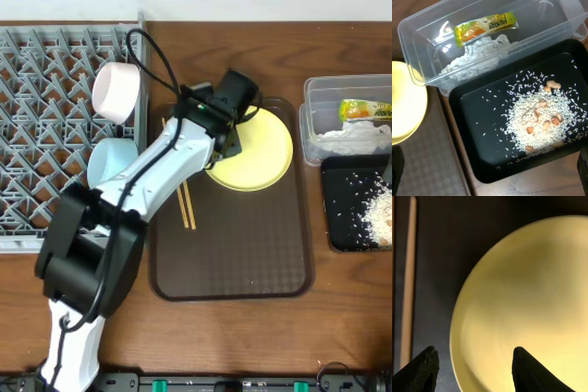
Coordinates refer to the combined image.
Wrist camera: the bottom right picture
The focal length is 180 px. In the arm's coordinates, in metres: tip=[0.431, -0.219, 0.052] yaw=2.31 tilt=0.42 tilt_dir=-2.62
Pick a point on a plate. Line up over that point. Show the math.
Plate: pixel (553, 305)
Going straight down, the gripper lands at: (465, 330)
Gap right in the picture: about 0.076 m
Gap up in the picture: about 0.023 m
Picture right, in the arm's axes = (cos(yaw), sin(yaw)) = (cos(2.31), sin(2.31)) = (-0.674, 0.739)
Picture up, in the arm's axes = (-sin(yaw), cos(yaw)) = (-0.739, -0.674)
Move = gap right * picture right + gap up * picture up = 0.076 * (-0.674, 0.739) + 0.023 * (-0.739, -0.674) = (-0.068, 0.041) m
Target = tip + move = (0.431, -0.219) + (-0.068, 0.041) = (0.363, -0.178) m
Length of the move = sqrt((-0.068)^2 + 0.041^2) = 0.079 m
Lined up before the move (within 0.02 m)? 0.079 >= 0.02, so no
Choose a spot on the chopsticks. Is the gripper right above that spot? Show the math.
Chopsticks: pixel (409, 283)
Going straight down, the gripper lands at: (465, 330)
Gap right in the picture: about -0.046 m
Gap up in the picture: about 0.040 m
Picture right, in the arm's axes = (cos(yaw), sin(yaw)) = (cos(2.31), sin(2.31)) = (-0.674, 0.739)
Picture up, in the arm's axes = (-sin(yaw), cos(yaw)) = (-0.739, -0.674)
Move = gap right * picture right + gap up * picture up = -0.046 * (-0.674, 0.739) + 0.040 * (-0.739, -0.674) = (0.001, -0.061) m
Target = tip + move = (0.431, -0.219) + (0.001, -0.061) = (0.432, -0.280) m
Length of the move = sqrt(0.001^2 + (-0.061)^2) = 0.061 m
Lined up (within 0.02 m)? 0.061 >= 0.02, so no
